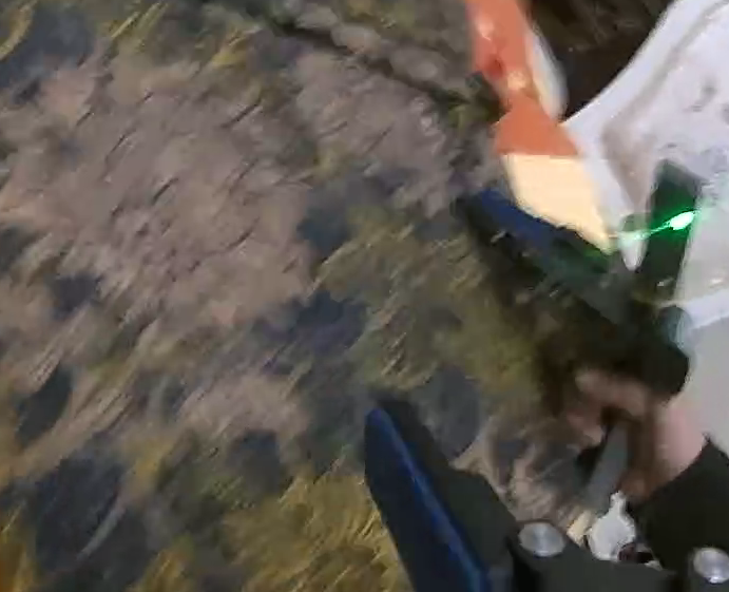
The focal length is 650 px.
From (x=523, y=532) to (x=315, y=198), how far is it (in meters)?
0.23

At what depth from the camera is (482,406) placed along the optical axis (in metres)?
0.33

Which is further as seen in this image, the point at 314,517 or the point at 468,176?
the point at 468,176

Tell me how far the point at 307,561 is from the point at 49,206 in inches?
6.01

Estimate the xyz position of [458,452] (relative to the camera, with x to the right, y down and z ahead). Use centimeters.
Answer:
(4.7, 7.2, 29.7)

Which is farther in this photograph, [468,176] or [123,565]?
[468,176]

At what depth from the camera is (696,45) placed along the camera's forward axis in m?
0.83

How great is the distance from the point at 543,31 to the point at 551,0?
2.69 inches

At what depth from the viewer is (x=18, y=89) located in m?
0.20

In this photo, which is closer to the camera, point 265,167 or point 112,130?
point 112,130

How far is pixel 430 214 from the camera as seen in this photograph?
373 mm

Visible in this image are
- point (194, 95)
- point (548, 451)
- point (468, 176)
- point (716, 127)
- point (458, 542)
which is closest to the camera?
point (458, 542)

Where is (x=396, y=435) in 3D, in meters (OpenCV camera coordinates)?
(0.006, 0.024, 0.110)

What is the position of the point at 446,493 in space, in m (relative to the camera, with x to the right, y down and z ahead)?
(0.014, 0.030, 0.096)

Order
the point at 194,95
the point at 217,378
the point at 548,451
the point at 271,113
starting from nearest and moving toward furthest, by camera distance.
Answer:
the point at 217,378
the point at 194,95
the point at 271,113
the point at 548,451

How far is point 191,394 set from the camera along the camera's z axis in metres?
0.21

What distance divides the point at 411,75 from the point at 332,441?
273mm

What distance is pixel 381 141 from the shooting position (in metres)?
0.37

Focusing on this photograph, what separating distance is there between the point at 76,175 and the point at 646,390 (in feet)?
1.13

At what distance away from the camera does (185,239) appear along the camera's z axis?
23.4 centimetres

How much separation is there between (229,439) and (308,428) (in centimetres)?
3.8

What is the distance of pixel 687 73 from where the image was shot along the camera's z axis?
85.0 cm

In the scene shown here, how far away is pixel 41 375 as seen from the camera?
169 millimetres
